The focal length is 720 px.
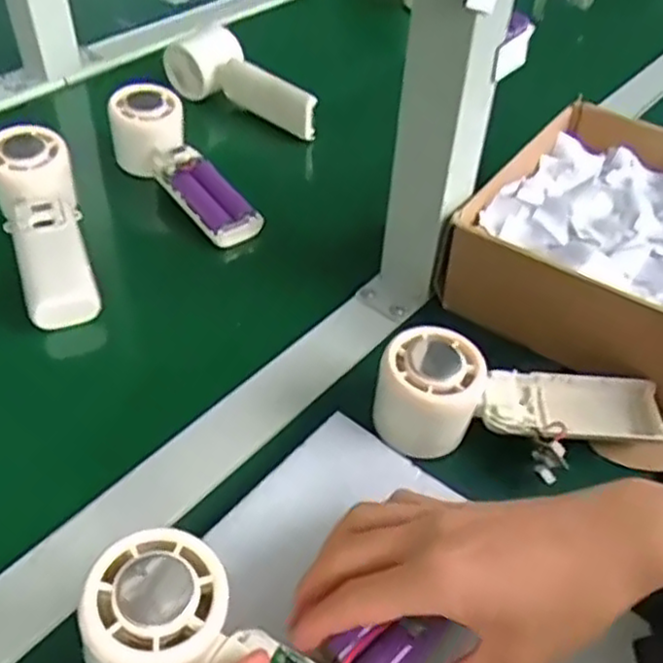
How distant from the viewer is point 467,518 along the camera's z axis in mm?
293

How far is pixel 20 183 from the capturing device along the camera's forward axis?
51.5 cm

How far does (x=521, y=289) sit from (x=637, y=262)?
0.251ft

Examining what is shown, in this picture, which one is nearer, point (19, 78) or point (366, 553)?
point (366, 553)

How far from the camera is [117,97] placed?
0.58 meters

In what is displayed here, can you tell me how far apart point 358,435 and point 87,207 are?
19.89 inches

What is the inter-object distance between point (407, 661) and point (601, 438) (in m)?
0.18

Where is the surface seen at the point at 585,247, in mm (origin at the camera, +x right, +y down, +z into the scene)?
(161, -53, 453)

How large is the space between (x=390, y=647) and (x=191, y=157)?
1.343 feet

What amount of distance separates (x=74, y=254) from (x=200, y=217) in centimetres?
9.8

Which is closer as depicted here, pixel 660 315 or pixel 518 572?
pixel 518 572

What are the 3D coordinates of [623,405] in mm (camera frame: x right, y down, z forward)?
(172, 44, 419)

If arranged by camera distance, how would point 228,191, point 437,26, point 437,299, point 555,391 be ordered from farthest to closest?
point 228,191, point 437,299, point 555,391, point 437,26

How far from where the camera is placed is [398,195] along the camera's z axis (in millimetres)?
467

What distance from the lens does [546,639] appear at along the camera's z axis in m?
0.27

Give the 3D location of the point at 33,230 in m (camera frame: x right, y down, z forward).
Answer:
(-0.203, -0.068, 0.493)

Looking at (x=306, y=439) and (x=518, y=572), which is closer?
(x=518, y=572)

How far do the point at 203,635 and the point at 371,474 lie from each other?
0.14 metres

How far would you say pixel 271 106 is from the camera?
0.65 m

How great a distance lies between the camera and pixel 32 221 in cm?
49.9

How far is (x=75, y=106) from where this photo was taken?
73.6cm

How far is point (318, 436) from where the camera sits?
0.40m

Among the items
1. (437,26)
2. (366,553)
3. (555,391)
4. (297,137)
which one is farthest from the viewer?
(297,137)
